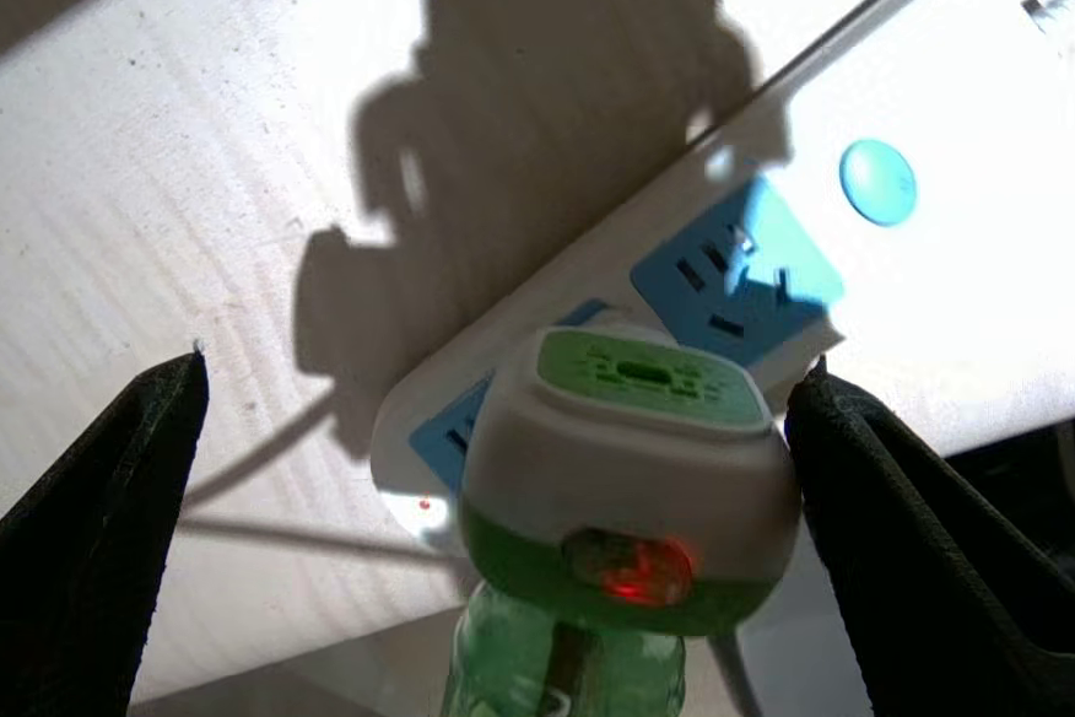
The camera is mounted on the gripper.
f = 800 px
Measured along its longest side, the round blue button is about 19 mm.
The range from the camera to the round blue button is 160 mm.
